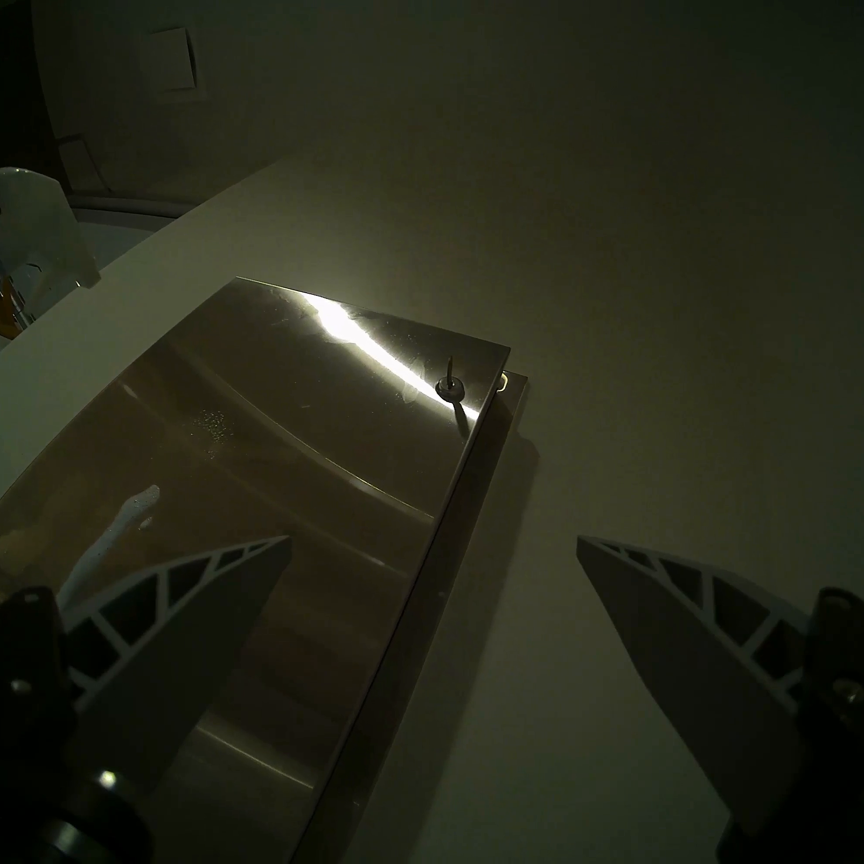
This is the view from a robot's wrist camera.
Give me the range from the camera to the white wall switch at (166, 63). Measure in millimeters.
1223
